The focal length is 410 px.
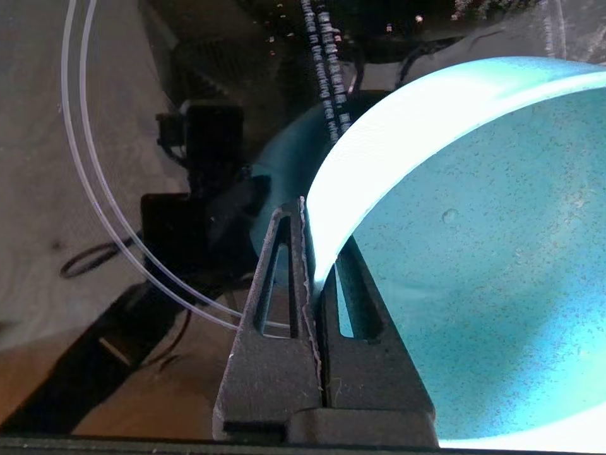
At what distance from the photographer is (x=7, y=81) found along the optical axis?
15.7 cm

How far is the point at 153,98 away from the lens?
0.180 metres

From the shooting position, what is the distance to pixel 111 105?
177 millimetres

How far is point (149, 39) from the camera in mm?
177

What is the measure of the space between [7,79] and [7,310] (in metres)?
0.098

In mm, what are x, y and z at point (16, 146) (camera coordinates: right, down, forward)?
(-117, -33, 158)

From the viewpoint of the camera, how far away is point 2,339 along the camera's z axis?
169 mm

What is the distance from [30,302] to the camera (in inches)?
6.71

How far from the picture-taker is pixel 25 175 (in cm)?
16.1

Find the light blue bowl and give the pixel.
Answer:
(503, 252)

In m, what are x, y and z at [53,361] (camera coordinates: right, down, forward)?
(-0.110, 0.059, 0.171)

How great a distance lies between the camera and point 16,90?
15.8 cm
